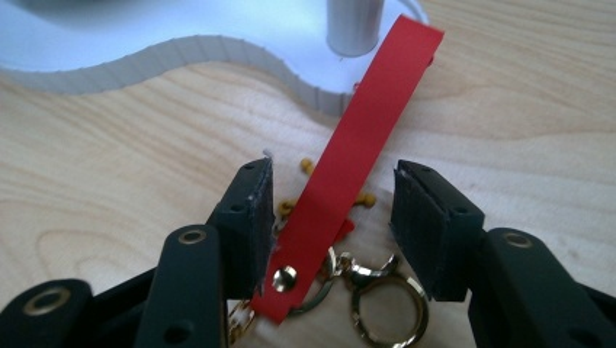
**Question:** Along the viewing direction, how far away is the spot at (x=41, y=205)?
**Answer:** approx. 126 millimeters

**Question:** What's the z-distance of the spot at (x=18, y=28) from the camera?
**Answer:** approx. 145 millimeters

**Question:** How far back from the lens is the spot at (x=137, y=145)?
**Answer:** approx. 131 millimeters

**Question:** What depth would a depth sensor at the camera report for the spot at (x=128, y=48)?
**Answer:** approx. 133 millimeters

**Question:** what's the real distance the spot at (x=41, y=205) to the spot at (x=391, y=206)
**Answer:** approx. 138 millimeters

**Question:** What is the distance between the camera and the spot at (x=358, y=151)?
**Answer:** approx. 100 millimeters

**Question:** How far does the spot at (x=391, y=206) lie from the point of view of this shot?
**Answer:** approx. 111 millimeters

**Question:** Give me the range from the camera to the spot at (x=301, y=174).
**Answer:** approx. 119 millimeters

